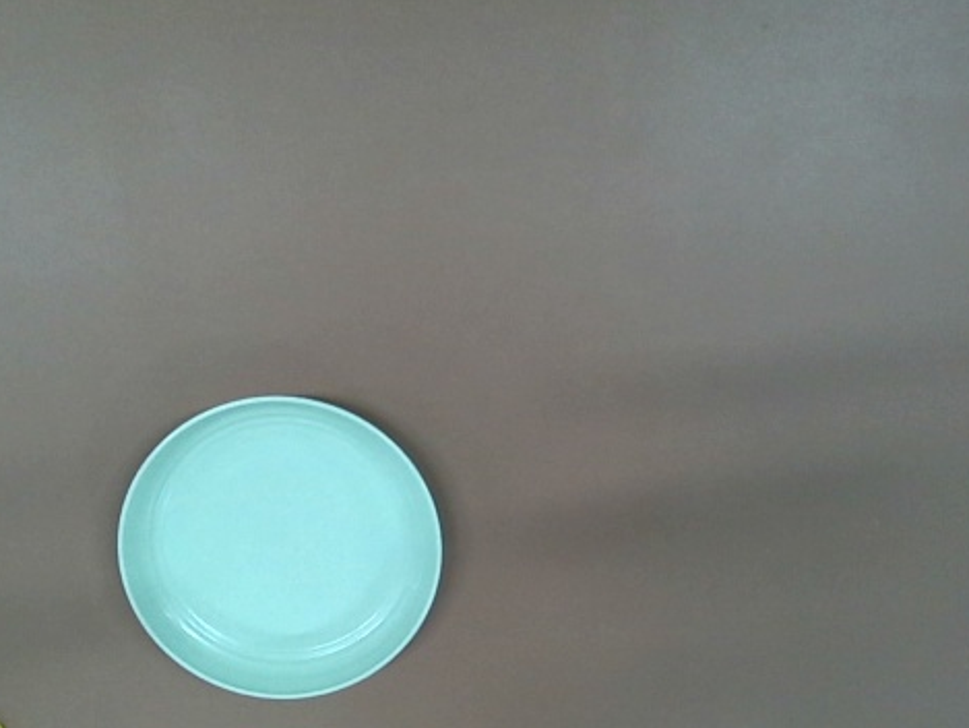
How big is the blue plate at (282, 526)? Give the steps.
Actual size ≈ 19.8 cm
Edges: (118, 548), (441, 548)
Size in the image = 441 - 118 = 323 px
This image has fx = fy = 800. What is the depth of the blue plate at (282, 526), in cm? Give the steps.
Depth = focal length * actual size / size in the image = 800 * 19.8 / 323 = 49.0 cm
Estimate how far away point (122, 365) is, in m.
0.48
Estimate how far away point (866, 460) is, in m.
0.52
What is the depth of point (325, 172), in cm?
45.8
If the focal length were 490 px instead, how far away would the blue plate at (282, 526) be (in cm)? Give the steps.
Depth = focal length * actual size / size in the image = 490 * 19.8 / 323 = 30.0 cm
